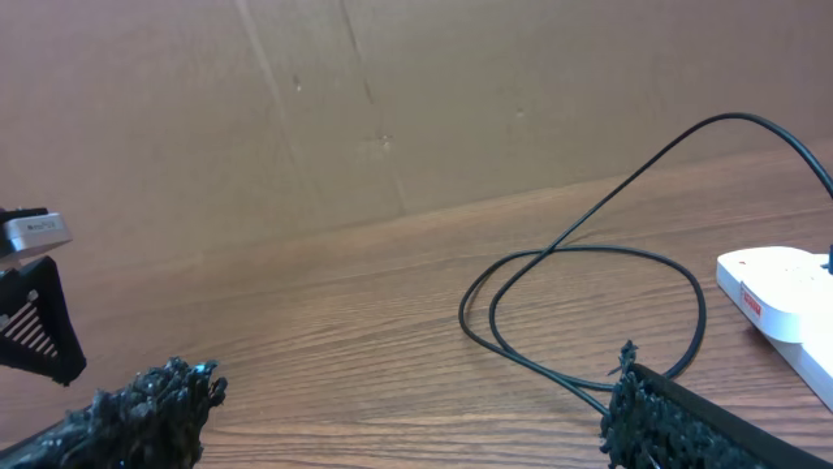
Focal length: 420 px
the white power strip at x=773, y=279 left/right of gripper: right
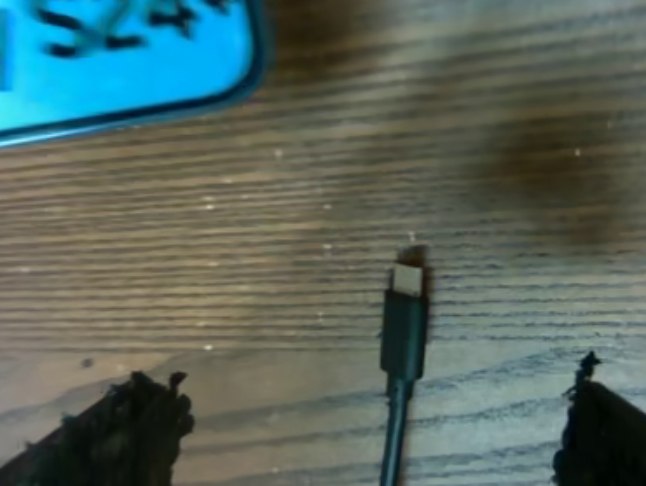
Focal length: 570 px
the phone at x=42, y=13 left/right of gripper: left
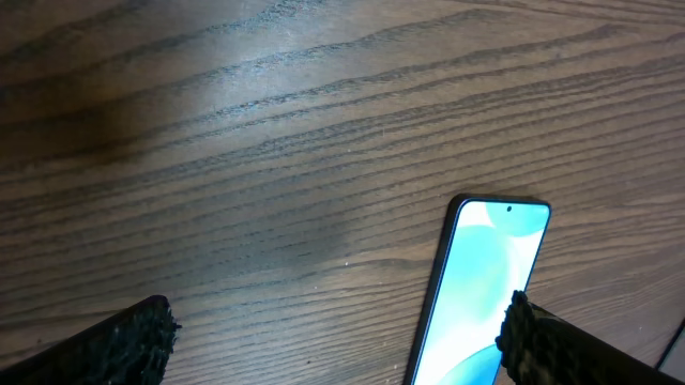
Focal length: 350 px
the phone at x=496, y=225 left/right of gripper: right
